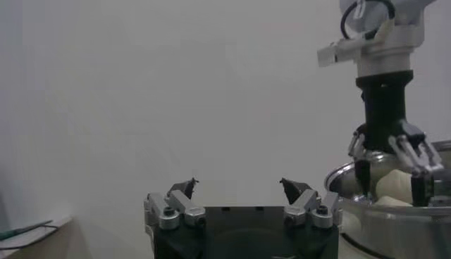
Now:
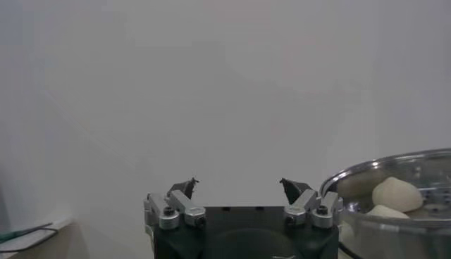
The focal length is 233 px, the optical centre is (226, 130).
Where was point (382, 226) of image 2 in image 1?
[388, 215]
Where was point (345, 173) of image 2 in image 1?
[349, 166]
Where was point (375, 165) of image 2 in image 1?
[379, 158]
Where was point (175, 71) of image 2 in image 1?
[176, 66]
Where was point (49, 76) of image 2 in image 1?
[49, 72]
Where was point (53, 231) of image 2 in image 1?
[54, 228]
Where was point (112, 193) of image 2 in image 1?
[113, 189]
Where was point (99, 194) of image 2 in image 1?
[99, 191]
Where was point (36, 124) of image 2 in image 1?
[35, 121]
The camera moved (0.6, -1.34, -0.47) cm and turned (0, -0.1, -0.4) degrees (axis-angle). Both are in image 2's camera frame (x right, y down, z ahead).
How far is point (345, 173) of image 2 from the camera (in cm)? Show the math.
Match in image 1: (349, 166)
Lens distortion: small
With the camera's turn undone = (349, 166) rotated by (0, 0.1, 0.4) degrees = (349, 167)
Disparity in y = 167 - 173 = -6 px, too small to triangulate
Depth by eye: about 46.7 cm
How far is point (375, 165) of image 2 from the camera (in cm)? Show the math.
Match in image 1: (379, 158)
Lens distortion: small
With the camera's turn undone = (379, 158) rotated by (0, 0.1, 0.4) degrees = (379, 159)
Disparity in y = 159 - 165 = -6 px, too small to triangulate
Depth by eye: about 47.1 cm
